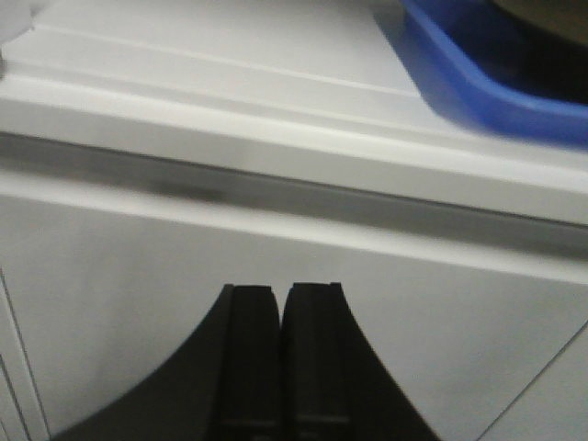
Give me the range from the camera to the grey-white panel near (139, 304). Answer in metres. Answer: 0.309
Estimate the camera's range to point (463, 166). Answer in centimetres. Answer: 24.8
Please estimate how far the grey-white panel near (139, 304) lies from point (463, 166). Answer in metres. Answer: 0.224
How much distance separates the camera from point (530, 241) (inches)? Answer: 11.1
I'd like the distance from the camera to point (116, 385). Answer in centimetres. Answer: 37.2
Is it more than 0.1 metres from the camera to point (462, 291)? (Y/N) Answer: Y
